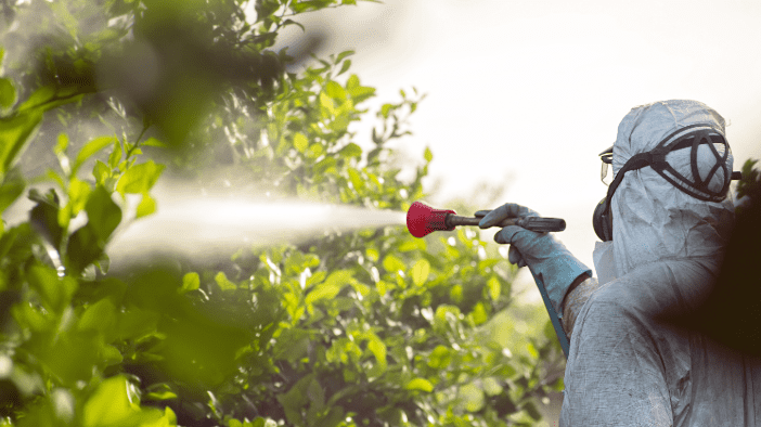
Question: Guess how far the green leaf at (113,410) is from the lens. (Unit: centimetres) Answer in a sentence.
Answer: The depth of the green leaf at (113,410) is 72.4 centimetres.

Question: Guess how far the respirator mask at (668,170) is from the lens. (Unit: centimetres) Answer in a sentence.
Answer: The depth of the respirator mask at (668,170) is 125.1 centimetres.

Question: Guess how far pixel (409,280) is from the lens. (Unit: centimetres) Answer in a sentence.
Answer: The depth of pixel (409,280) is 221.7 centimetres.

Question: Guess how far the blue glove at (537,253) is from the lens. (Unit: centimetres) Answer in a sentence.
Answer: The depth of the blue glove at (537,253) is 161.6 centimetres.

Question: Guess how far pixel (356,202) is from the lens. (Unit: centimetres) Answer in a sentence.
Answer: The depth of pixel (356,202) is 239.7 centimetres.

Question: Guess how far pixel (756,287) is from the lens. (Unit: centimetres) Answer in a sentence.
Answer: The depth of pixel (756,287) is 118.9 centimetres.

